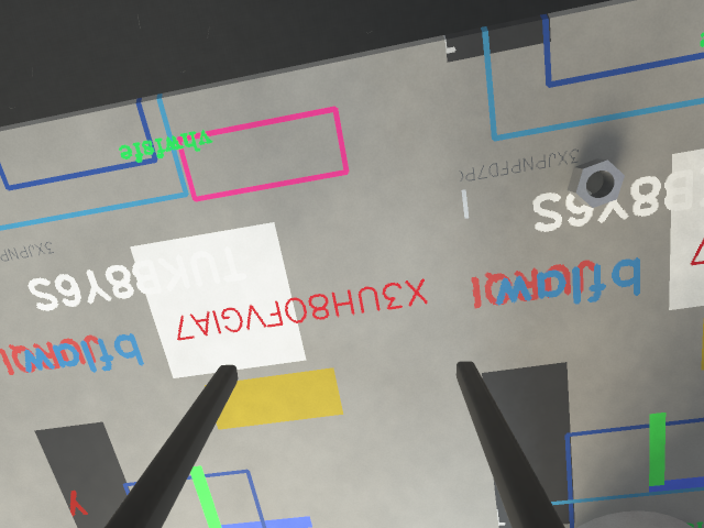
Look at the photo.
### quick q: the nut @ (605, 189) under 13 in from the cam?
Yes.

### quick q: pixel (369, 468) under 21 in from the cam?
Yes.

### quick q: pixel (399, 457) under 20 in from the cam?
Yes.

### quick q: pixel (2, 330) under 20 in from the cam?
Yes.

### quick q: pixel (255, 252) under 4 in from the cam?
No.

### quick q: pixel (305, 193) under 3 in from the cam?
No.

